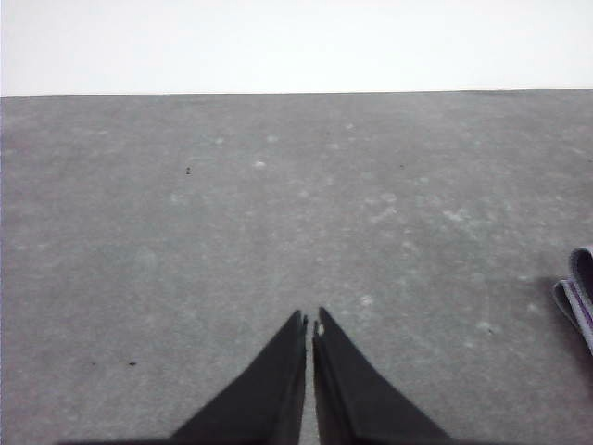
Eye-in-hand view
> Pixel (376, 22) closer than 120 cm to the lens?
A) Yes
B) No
A)
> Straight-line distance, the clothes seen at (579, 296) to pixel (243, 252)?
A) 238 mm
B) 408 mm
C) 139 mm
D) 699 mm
A)
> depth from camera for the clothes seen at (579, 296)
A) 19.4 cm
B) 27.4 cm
B)
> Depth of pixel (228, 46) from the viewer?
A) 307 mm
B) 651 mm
B)
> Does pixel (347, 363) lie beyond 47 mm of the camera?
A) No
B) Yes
B)
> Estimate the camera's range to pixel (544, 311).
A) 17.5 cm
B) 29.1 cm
B)
